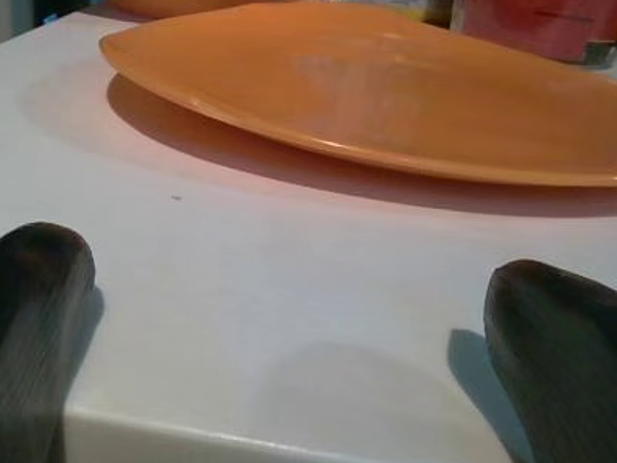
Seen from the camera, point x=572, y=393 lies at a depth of 8.1 cm.
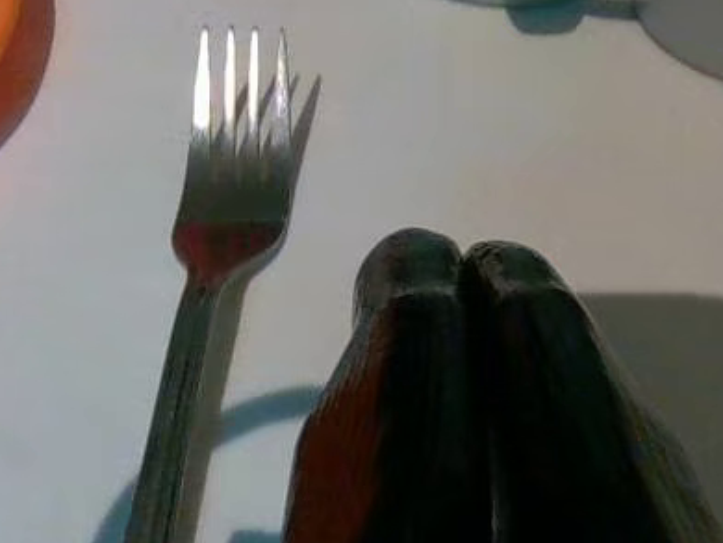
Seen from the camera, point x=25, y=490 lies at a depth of 13.9 cm.
